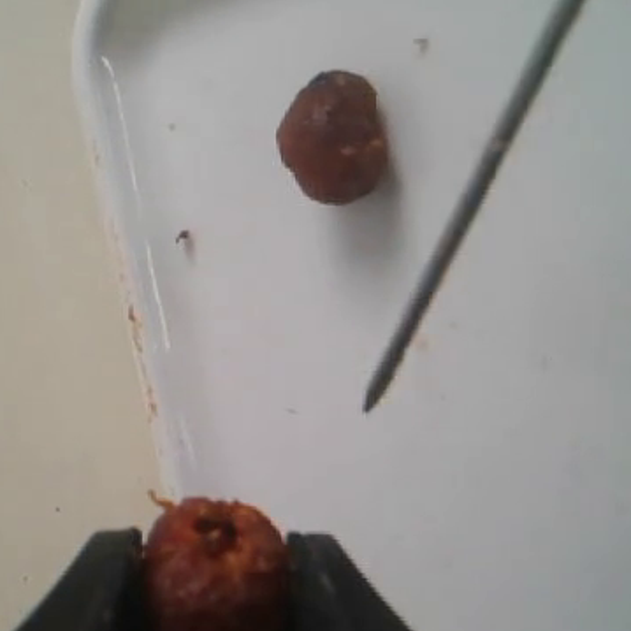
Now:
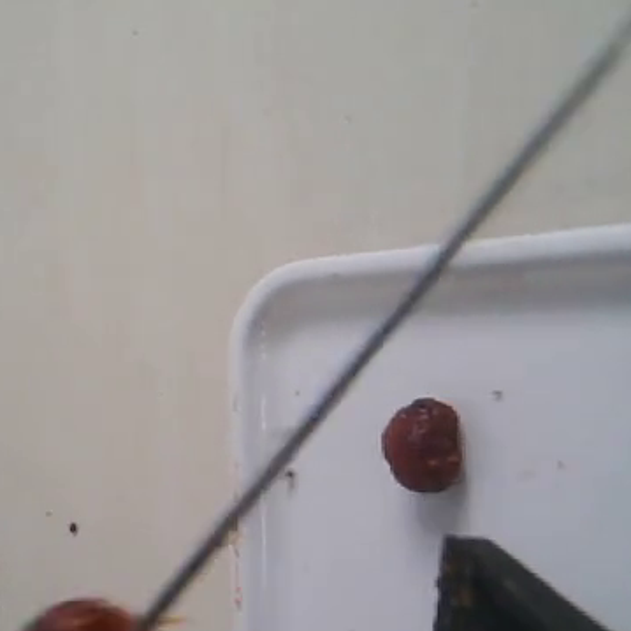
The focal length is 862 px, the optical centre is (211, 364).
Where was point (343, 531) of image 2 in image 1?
[259, 289]
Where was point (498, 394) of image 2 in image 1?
[422, 43]
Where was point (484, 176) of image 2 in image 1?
out of view
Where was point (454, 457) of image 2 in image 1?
[377, 143]
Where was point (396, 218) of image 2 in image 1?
out of view
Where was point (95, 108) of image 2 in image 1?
out of view
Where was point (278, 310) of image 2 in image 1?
[126, 16]
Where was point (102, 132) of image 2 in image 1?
out of view
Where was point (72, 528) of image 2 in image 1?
out of view
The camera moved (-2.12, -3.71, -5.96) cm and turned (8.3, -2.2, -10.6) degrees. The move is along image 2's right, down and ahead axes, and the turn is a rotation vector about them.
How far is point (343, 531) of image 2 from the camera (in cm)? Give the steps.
Match in image 1: (259, 289)
Lens distortion: small
Without the rotation = (259, 289) rotated by (-8.3, 2.2, 10.6) degrees = (294, 427)
Parallax in y = 427 - 531 = -104 px
Pixels from centre = 427 - 364 = 63 px
Depth = (focal length * move down - pixels from centre * move ahead) / parallax = (862 * (-3.71) - 63 * (-5.96)) / (-104) = (-3198.02 - (-375.48)) / (-104) = -2822.54 / (-104) = 27.1 cm
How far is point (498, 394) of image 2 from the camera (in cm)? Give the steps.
Match in image 1: (422, 43)
Lens distortion: small
Without the rotation = (422, 43) rotated by (-8.3, 2.2, 10.6) degrees = (491, 221)
Parallax in y = 221 - 394 = -173 px
Pixels from centre = 221 - 364 = -143 px
Depth = (focal length * move down - pixels from centre * move ahead) / parallax = (862 * (-3.71) - (-143) * (-5.96)) / (-173) = (-3198.02 - 852.28) / (-173) = -4050.3 / (-173) = 23.4 cm
